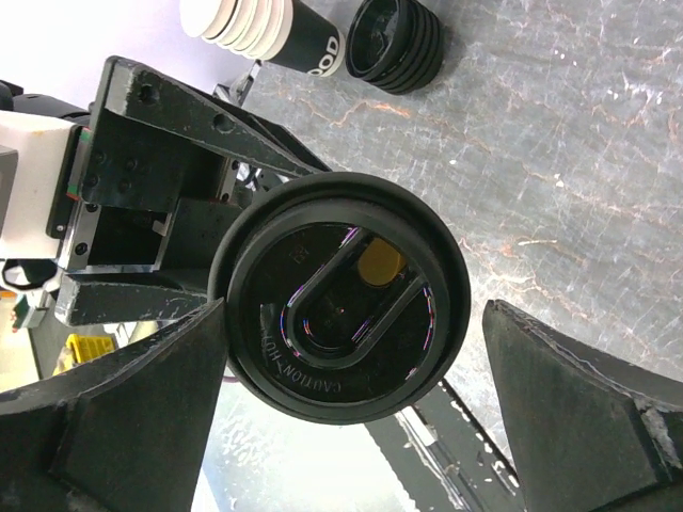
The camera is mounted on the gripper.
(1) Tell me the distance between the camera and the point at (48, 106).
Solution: 10.3 inches
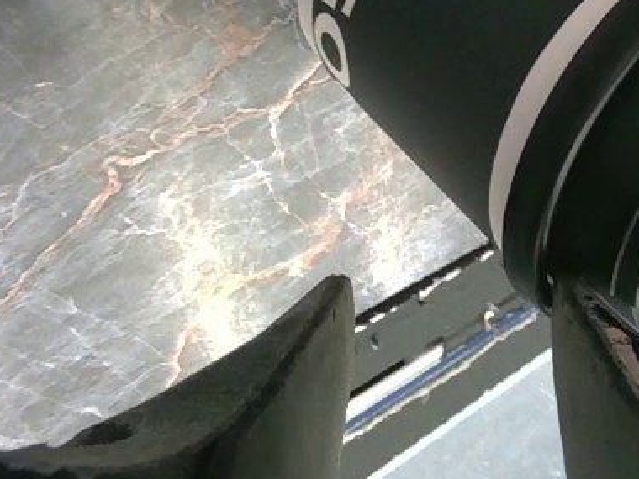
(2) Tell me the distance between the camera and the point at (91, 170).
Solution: 8.0 inches
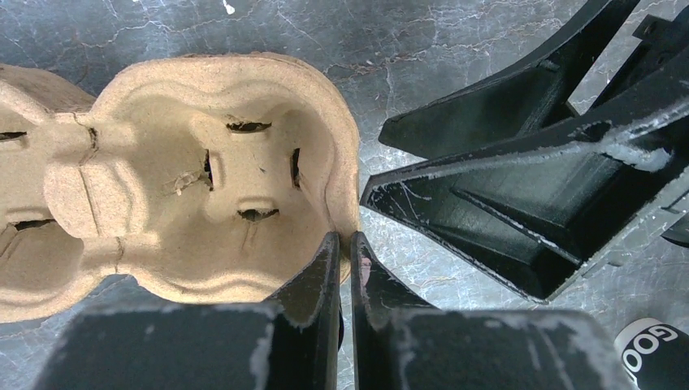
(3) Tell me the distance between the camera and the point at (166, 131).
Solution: 6.1 inches
